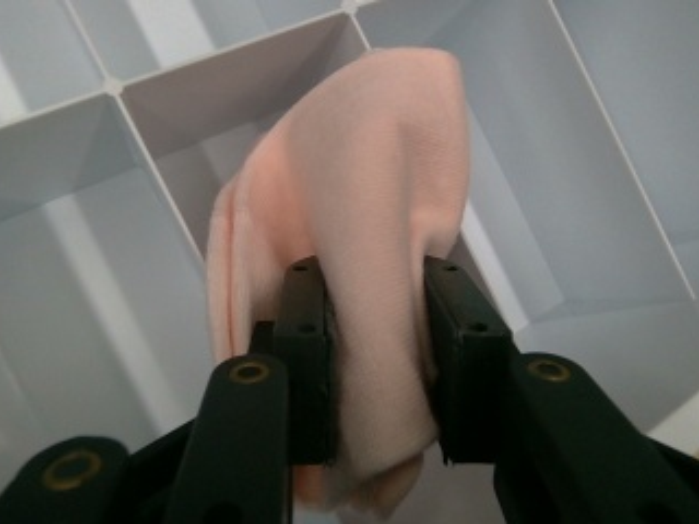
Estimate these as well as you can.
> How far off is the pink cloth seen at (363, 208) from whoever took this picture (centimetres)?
roughly 8.3 cm
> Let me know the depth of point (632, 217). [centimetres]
roughly 14.4 cm
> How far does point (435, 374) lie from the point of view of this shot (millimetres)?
roughly 82 mm
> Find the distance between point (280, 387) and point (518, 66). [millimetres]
roughly 136 mm
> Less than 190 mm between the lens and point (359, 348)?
yes
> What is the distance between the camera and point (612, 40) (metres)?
roughly 0.182 m
